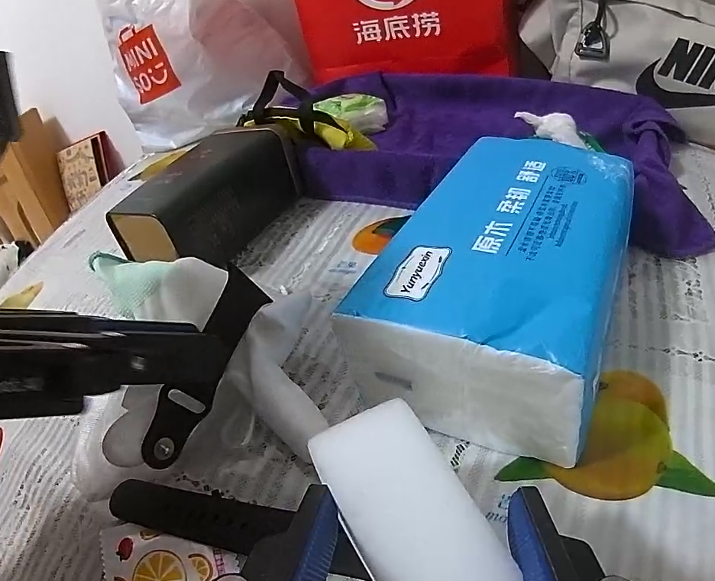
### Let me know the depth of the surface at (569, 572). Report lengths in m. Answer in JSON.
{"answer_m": 0.068}

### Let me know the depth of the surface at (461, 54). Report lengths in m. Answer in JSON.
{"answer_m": 0.449}

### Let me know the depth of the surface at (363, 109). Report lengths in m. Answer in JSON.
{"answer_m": 0.422}

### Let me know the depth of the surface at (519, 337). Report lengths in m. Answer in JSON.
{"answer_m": 0.133}

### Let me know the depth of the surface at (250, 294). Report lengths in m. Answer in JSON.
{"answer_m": 0.214}

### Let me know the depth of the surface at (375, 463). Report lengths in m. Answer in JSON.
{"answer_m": 0.112}

